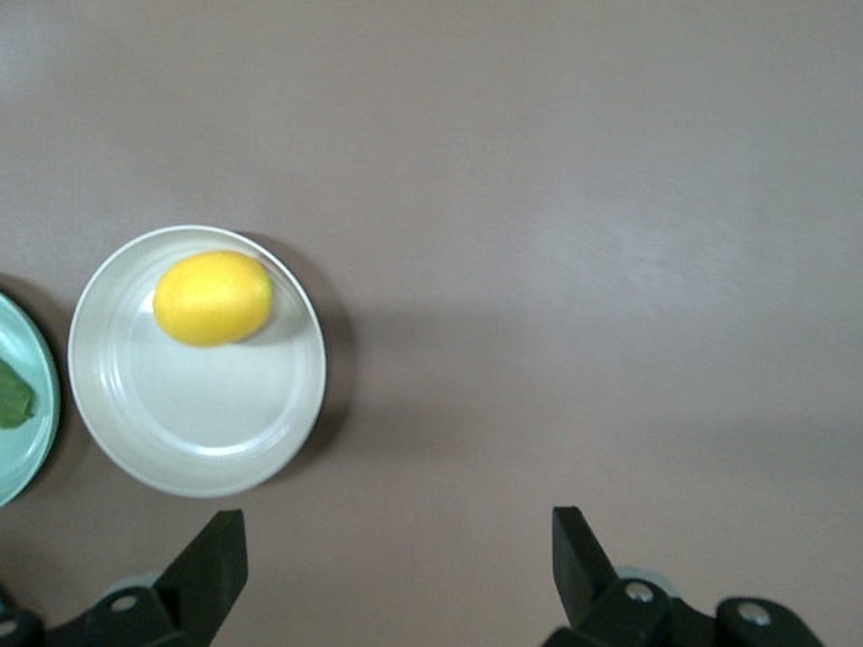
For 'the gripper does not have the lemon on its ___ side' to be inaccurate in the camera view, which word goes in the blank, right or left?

Left.

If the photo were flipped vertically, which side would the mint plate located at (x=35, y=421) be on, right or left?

Left.

